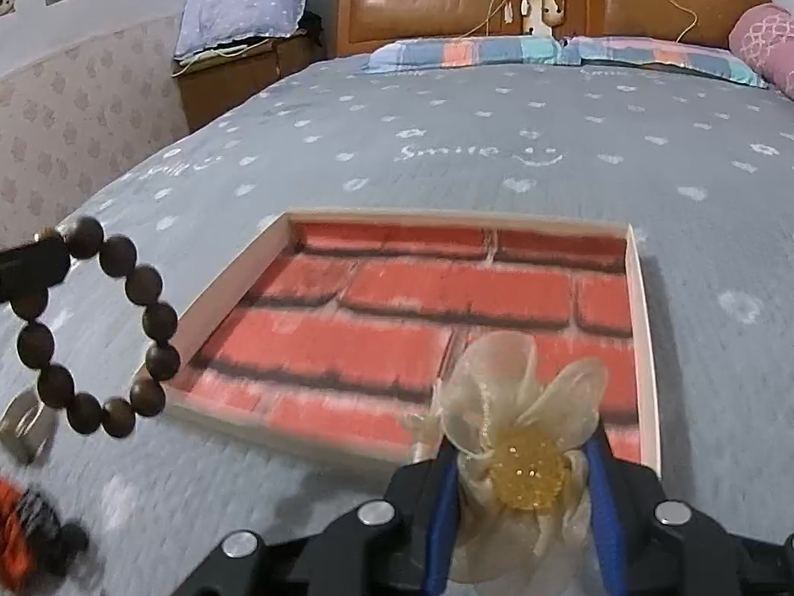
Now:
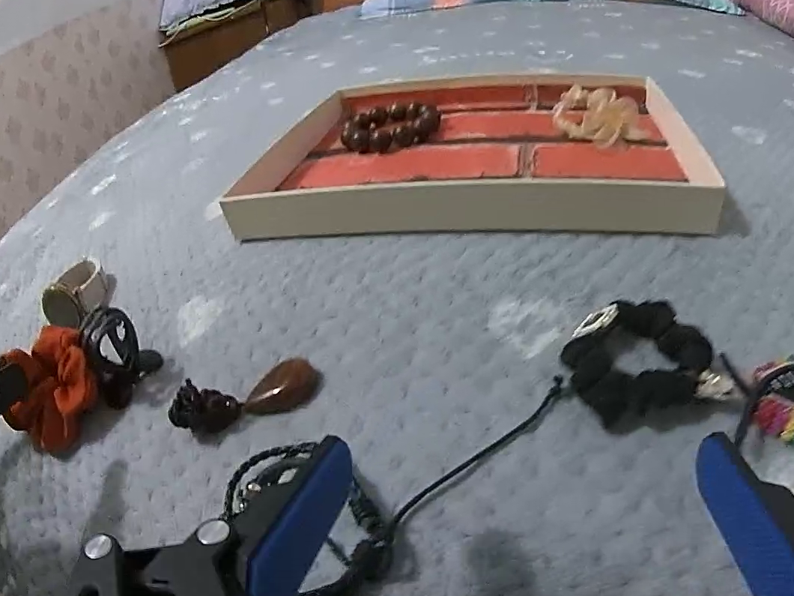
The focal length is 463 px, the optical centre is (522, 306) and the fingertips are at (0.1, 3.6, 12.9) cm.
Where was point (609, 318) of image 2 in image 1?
out of view
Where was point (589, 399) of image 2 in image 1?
out of view
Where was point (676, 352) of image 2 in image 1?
out of view
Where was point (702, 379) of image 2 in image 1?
out of view
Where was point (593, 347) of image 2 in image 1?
out of view
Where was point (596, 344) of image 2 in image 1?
out of view
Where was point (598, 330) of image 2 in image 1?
out of view
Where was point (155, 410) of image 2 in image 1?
[84, 595]
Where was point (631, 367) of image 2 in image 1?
out of view
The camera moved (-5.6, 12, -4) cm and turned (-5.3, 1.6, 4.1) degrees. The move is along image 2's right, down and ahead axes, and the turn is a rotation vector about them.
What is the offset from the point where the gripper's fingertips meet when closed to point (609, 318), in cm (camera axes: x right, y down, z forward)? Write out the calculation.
In image 1: out of view, so can't triangulate
Depth by eye ~ 19.9 cm
Right of the camera = (x - centre x) * depth / focal length = (609 - 522) * 19.9 / 463 = 3.7 cm
Down from the camera = (y - centre y) * depth / focal length = (318 - 306) * 19.9 / 463 = 0.5 cm
Offset = (right, down, depth) - fingertips = (3.7, 0.5, 19.9) - (0.1, 3.6, 12.9) = (3.6, -3.1, 7.0) cm
Would the fingertips close on that exact spot? no
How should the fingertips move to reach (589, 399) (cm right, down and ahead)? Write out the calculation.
In image 1: out of view, so can't triangulate
Depth by eye ~ 17.5 cm
Right of the camera = (x - centre x) * depth / focal length = (589 - 522) * 17.5 / 463 = 2.5 cm
Down from the camera = (y - centre y) * depth / focal length = (399 - 306) * 17.5 / 463 = 3.5 cm
Offset = (right, down, depth) - fingertips = (2.5, 3.5, 17.5) - (0.1, 3.6, 12.9) = (2.4, -0.1, 4.6) cm
Would the fingertips close on that exact spot? no
